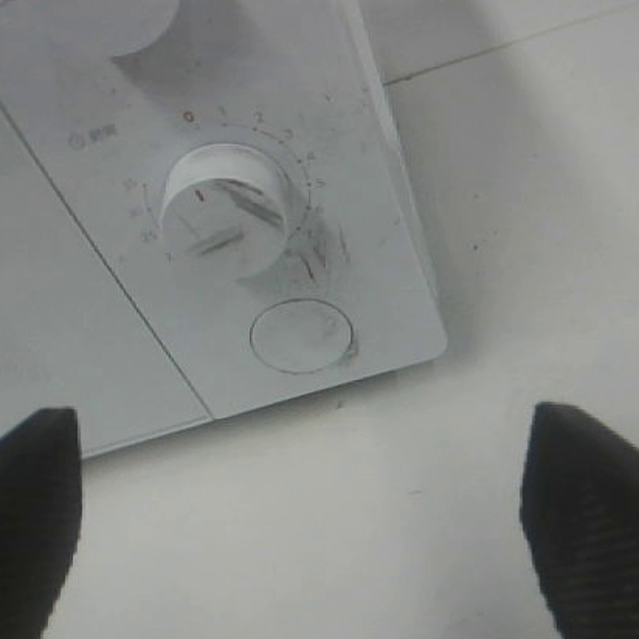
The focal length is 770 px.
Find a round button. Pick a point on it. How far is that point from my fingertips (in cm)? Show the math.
Where the fingertips would meet: at (302, 462), depth ≈ 12.0 cm
Round button: at (301, 334), depth ≈ 26.7 cm
Ahead = object depth − fingertip depth = 26.7 − 12.0 = 14.7 cm
Right of the fingertips ≈ 0.0 cm
Down from the fingertips ≈ -0.6 cm
Distance = √(ahead² + right² + down²) = √(14.7² + 0.0² + (-0.6)²) = 14.7 cm
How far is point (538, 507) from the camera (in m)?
0.11
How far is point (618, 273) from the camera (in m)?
0.30
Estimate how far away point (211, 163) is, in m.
0.21
